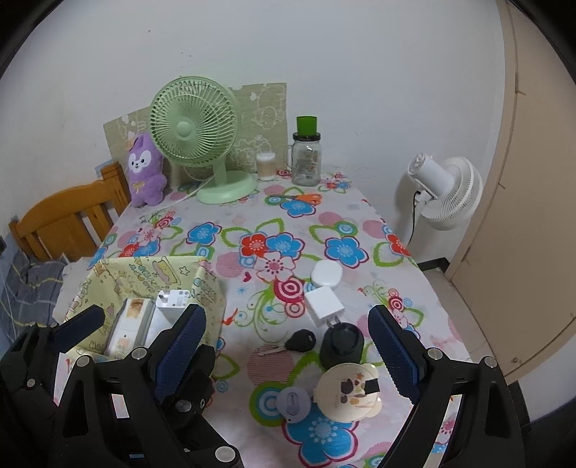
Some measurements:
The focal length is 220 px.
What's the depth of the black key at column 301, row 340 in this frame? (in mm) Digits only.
263

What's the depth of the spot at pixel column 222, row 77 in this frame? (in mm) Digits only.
465

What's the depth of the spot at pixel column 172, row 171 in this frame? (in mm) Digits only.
619

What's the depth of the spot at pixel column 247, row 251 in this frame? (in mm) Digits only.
399

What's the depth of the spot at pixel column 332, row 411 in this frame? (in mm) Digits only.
186

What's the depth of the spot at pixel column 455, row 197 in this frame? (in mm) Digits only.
544

